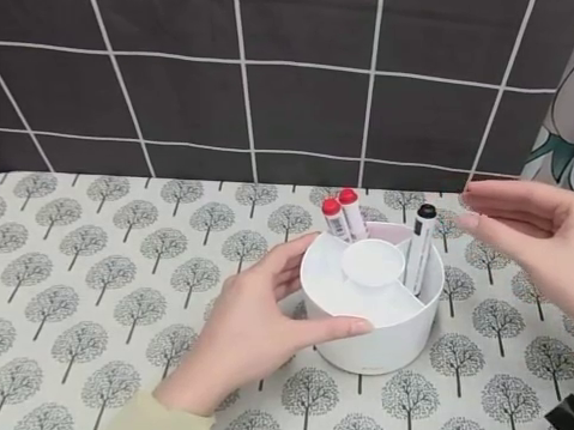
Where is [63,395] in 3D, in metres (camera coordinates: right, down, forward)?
(-0.192, 0.175, 0.514)

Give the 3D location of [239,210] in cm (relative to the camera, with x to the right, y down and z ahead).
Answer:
(-5.3, -0.5, 65.9)

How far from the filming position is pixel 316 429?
0.47 meters

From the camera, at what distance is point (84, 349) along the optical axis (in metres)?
0.54

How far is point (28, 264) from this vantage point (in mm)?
620

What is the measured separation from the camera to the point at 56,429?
49.2 centimetres

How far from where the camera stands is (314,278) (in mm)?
455

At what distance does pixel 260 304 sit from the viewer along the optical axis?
0.42 metres

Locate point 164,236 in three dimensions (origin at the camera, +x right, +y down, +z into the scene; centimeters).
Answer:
(-13.2, 2.7, 63.9)

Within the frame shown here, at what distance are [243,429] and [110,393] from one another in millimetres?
124

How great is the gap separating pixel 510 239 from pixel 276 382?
257 millimetres

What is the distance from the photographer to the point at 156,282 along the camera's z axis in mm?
594

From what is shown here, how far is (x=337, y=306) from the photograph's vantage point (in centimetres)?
43.7

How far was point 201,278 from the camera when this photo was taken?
0.60 m
